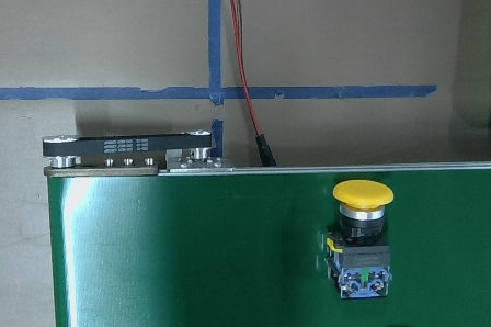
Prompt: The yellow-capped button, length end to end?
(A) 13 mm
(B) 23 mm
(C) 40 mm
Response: (C) 40 mm

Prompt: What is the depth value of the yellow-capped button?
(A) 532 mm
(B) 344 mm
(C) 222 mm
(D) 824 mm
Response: (B) 344 mm

